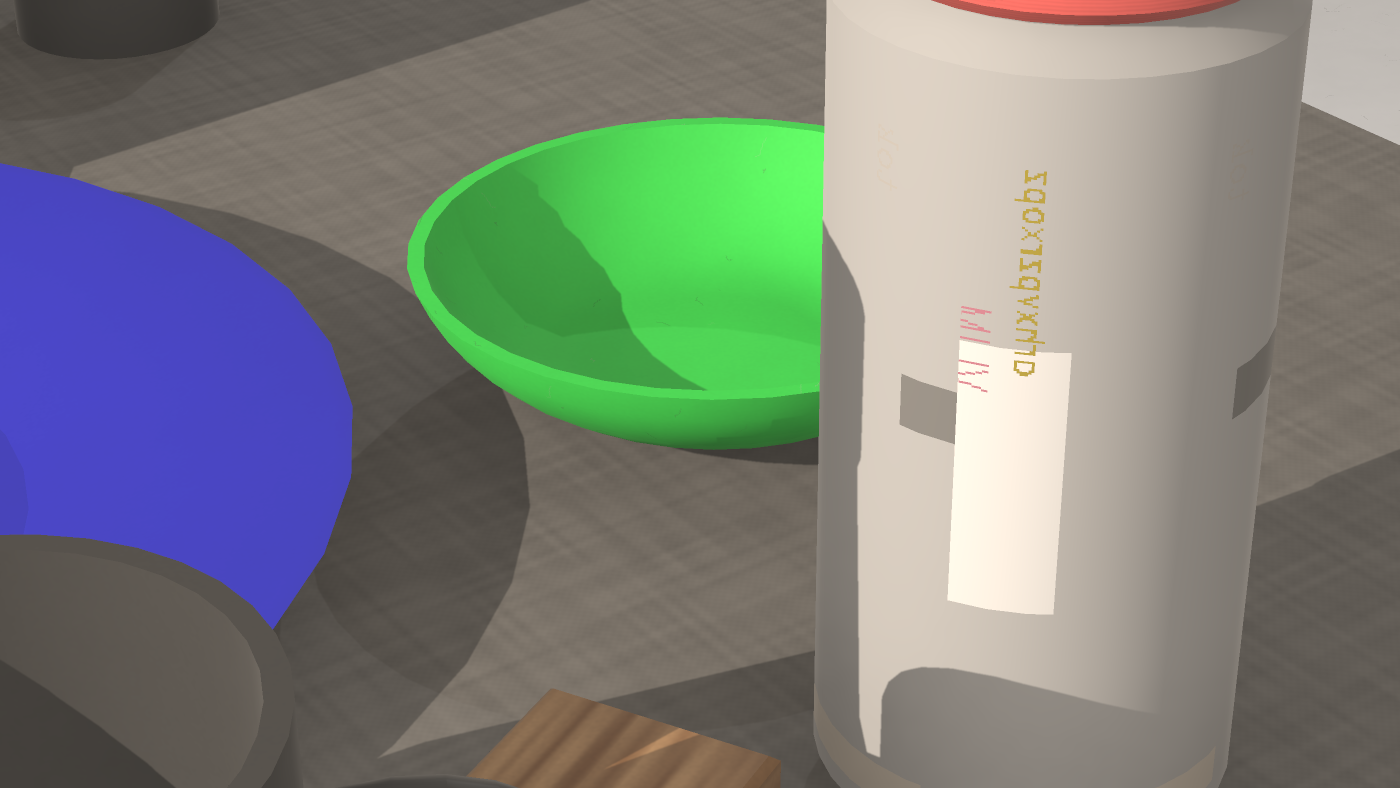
**How far apart, point to point, are the bowl at [641, 279] and the point at [33, 415]? Use cm. Round it. Digits only.**
12

**From where the camera is, is the point at [898, 284] the more distant one compared to the bowl at [641, 279]? Return a boolean.**
False

**Estimate how far from the lens the point at [271, 119] is. Use cm. Round it. Digits only.**
61

**How far away does the point at [33, 415] sit from the point where this was shot? Use cm. Round it. Digits only.**
49

**Which has more distance from the camera: the point at [1, 623] or the point at [44, 474]?**
point at [44, 474]

**From the camera, how far is the point at [1165, 333]? Use cm. Round it. Digits only.**
34

